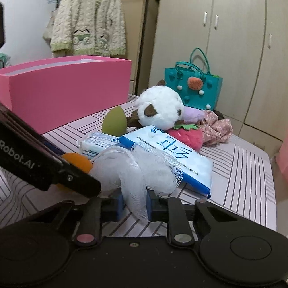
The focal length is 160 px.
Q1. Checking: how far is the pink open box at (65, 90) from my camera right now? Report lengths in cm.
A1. 26.7 cm.

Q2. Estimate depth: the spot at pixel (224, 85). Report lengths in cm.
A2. 91.2 cm.

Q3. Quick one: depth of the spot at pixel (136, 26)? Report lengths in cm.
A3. 106.4 cm.

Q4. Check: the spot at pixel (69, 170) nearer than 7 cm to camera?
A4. No.

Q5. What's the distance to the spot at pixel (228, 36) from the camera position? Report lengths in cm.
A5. 75.5 cm.

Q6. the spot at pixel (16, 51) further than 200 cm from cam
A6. No.

